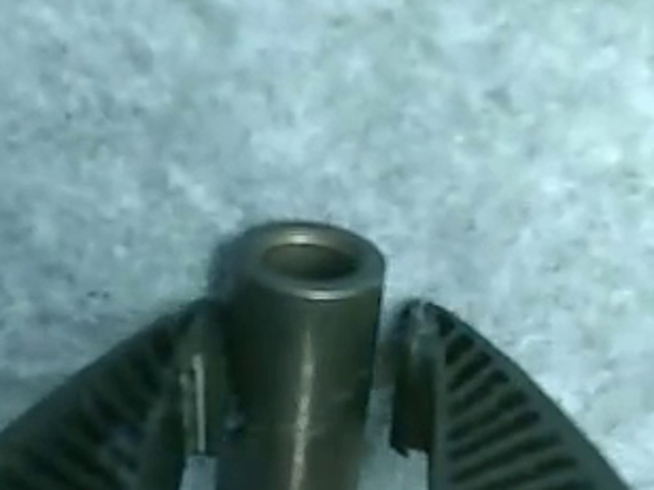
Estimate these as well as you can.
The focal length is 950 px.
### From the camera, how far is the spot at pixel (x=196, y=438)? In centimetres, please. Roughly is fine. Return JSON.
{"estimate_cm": 11}

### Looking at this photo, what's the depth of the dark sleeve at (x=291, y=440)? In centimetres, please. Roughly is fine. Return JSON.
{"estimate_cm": 11}

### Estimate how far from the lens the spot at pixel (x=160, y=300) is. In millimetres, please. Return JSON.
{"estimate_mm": 120}

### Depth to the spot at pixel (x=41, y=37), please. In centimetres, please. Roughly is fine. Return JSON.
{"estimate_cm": 11}

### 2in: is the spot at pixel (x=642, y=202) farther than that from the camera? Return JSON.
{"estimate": true}

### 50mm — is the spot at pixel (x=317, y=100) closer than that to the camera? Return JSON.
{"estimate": false}

